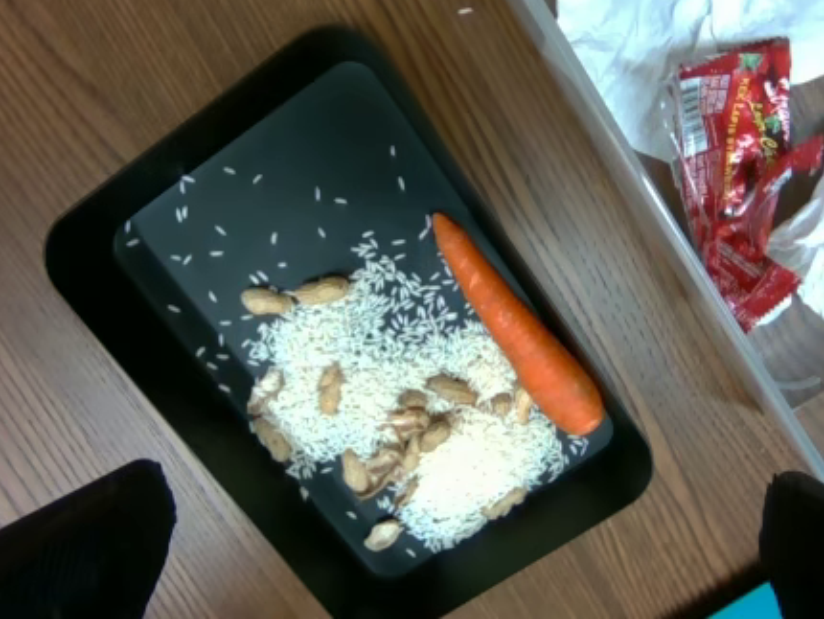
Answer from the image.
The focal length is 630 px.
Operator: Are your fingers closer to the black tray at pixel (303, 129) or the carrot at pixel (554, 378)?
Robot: The carrot
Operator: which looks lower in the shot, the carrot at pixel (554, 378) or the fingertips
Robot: The fingertips
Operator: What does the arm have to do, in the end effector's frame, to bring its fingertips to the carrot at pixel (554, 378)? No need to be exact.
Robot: Right: 4 cm, down: 11 cm, forward: 19 cm
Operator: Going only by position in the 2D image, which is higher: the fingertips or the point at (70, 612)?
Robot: The fingertips
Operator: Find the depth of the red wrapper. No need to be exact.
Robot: 29 cm
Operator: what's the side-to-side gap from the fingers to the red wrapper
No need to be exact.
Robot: Right: 13 cm
